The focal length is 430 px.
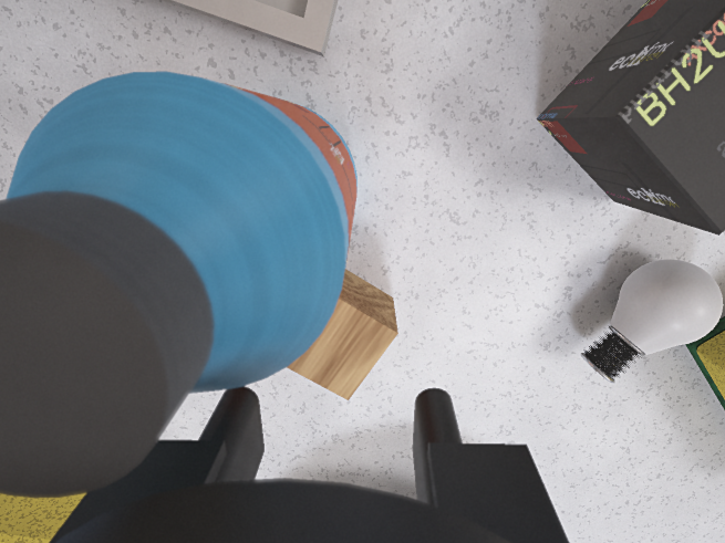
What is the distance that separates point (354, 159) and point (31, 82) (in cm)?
11.6

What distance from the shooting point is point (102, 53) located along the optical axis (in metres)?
0.153

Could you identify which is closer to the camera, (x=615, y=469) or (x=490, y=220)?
(x=490, y=220)

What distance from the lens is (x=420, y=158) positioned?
0.163 metres

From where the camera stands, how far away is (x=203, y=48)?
15.2 cm

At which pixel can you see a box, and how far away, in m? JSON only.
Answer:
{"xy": [680, 105], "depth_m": 0.104}

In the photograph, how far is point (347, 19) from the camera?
0.148 m

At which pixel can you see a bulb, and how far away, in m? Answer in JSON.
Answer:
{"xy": [656, 314], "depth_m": 0.151}

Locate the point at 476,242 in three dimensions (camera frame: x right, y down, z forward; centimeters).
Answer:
(4.6, -1.2, 17.3)

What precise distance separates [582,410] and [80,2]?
25.6 cm

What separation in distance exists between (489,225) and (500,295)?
3.1cm

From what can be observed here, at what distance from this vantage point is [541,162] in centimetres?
16.2

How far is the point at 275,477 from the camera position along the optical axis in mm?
213

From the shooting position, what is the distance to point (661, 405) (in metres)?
0.197

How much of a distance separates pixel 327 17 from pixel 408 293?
0.341 ft

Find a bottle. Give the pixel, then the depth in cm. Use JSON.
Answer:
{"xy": [125, 292], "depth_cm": 3.8}

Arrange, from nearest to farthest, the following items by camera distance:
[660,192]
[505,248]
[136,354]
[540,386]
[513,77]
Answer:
[136,354] → [660,192] → [513,77] → [505,248] → [540,386]

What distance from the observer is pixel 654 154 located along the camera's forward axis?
0.108 m

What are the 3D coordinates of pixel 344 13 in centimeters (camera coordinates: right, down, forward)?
(-0.6, -8.7, 14.8)

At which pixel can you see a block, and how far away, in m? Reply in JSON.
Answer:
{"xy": [350, 338], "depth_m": 0.151}

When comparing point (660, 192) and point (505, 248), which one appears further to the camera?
point (505, 248)
